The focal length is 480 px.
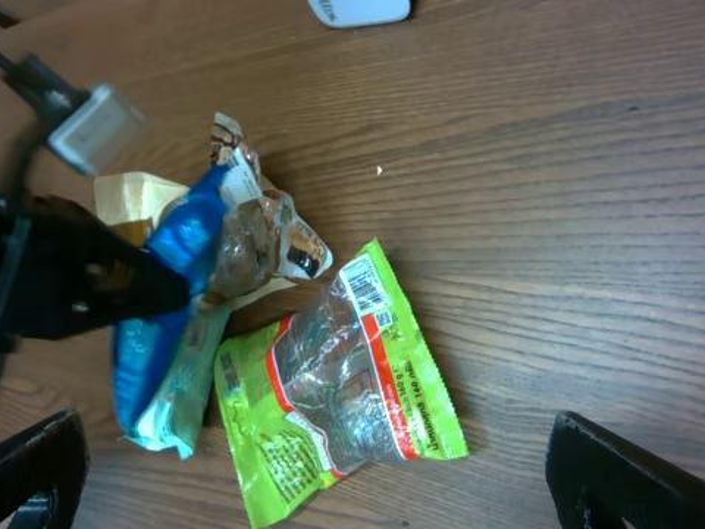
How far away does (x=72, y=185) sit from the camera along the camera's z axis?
0.573 metres

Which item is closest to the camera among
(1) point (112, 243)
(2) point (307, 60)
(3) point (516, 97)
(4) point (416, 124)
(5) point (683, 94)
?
(1) point (112, 243)

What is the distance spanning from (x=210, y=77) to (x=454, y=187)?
1.004ft

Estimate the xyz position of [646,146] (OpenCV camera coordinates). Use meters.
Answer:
(0.176, -0.071, 0.299)

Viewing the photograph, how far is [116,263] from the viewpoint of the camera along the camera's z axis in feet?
0.786

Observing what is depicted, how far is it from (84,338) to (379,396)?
0.370 metres

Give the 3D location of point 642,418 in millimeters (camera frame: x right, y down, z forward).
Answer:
(157, 83, 271)

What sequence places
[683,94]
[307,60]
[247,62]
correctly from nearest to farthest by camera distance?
[683,94], [307,60], [247,62]

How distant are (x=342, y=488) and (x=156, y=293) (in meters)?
0.189

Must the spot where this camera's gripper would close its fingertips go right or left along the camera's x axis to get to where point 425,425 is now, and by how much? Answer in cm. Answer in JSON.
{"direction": "right", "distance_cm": 5.0}

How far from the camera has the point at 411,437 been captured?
0.923ft

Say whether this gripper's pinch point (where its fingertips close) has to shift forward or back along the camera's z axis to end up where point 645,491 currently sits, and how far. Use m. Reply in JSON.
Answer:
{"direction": "back", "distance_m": 0.024}

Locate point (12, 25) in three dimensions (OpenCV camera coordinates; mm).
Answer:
(-616, -433, 806)

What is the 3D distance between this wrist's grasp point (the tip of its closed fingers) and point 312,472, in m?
0.263

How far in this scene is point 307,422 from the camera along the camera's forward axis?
321mm

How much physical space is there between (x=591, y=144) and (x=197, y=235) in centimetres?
25.9

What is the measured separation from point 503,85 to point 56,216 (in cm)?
30.0

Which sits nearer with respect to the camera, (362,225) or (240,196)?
(240,196)

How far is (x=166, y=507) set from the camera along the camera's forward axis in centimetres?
40.0

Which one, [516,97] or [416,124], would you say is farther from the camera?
[416,124]

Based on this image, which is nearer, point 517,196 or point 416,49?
point 517,196

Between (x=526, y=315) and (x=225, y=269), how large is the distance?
0.210m

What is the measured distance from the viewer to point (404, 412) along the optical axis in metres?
0.287

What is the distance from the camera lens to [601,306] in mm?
291

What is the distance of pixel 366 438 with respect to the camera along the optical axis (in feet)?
0.964

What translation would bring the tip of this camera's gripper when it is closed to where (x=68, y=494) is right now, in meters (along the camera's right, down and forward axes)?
(-0.045, 0.009, -0.010)

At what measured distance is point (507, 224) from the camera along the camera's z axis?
0.326 metres
